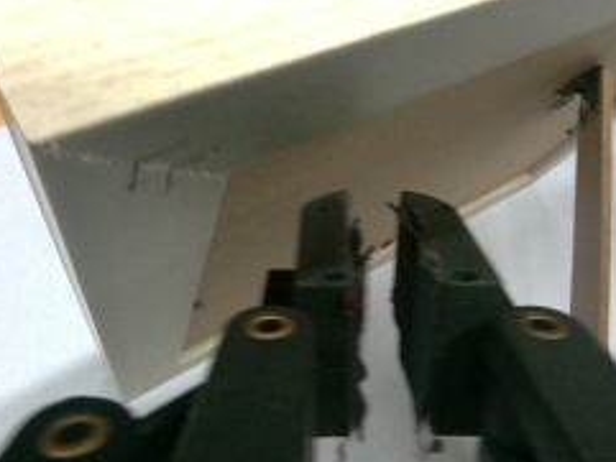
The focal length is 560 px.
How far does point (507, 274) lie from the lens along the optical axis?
10.95 inches

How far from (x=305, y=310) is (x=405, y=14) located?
4.9 centimetres

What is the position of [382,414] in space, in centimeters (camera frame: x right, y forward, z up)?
(3.1, 22.8, -7.5)

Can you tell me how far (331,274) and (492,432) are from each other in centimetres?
3.1

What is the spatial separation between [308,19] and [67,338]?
20.6cm

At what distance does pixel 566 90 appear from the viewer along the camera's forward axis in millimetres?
185

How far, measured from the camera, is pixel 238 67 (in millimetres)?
77

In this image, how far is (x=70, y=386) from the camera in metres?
0.229

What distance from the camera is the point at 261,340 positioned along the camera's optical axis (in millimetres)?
70

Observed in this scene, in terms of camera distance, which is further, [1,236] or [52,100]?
[1,236]

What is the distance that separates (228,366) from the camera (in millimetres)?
66

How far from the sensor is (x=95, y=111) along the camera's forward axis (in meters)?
0.071

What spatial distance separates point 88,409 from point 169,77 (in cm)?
4.3

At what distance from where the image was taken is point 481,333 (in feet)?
0.255

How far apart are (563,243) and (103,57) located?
0.276 meters

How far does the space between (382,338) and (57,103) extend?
0.663 feet

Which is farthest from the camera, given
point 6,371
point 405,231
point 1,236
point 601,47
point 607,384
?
point 1,236

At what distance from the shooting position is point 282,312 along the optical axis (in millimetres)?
75

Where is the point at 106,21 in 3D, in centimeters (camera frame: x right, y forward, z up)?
(-2.8, 7.7, 2.9)

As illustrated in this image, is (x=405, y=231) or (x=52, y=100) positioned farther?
(x=405, y=231)

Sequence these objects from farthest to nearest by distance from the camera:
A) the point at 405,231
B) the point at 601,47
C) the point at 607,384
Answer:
the point at 601,47 → the point at 405,231 → the point at 607,384

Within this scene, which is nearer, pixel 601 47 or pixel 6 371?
pixel 601 47

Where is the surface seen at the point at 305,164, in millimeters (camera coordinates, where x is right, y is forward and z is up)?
(0, 120, 14)
